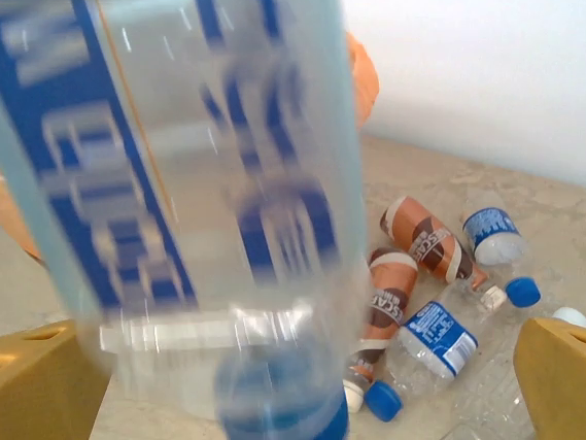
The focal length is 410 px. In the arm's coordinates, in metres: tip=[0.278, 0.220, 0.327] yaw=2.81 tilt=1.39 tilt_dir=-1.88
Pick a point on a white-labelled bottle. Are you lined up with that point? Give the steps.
White-labelled bottle: pixel (496, 243)
Spot straight below the gripper: below the image
Error right in the image ~ 0.185 m
Error up in the image ~ 0.277 m
Image right, in the arm's axes = (cos(yaw), sin(yaw)) = (cos(2.81), sin(2.81)) = (-0.946, 0.326)
Image up, in the arm's axes = (-sin(yaw), cos(yaw)) = (-0.326, -0.946)
Move = error right * image right + error up * image up = 0.185 * (-0.946, 0.326) + 0.277 * (-0.326, -0.946) = (-0.265, -0.202) m
Goal = tip + move = (0.278, 0.220) + (-0.265, -0.202) = (0.013, 0.018) m
Length of the move = sqrt((-0.265)**2 + (-0.202)**2) = 0.333 m
Lined up (within 0.02 m)? 0.333 >= 0.02, so no
